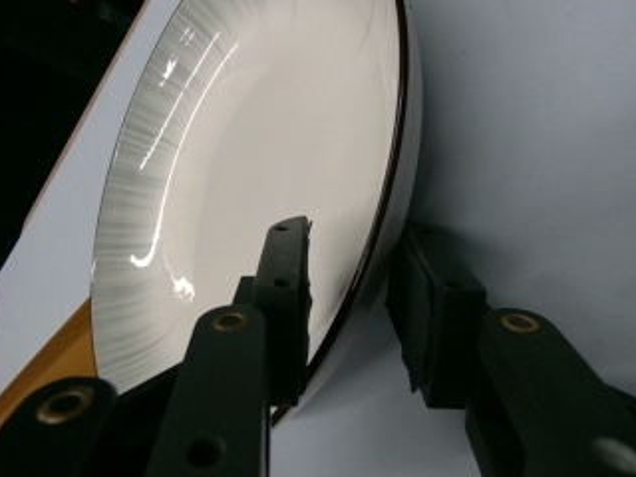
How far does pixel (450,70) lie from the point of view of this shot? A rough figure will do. 12 cm
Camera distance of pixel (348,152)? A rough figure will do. 11 cm
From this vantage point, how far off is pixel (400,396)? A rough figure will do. 11 cm
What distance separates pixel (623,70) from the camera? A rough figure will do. 9 cm
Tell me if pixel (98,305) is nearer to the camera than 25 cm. yep
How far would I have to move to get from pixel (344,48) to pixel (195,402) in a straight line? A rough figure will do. 10 cm
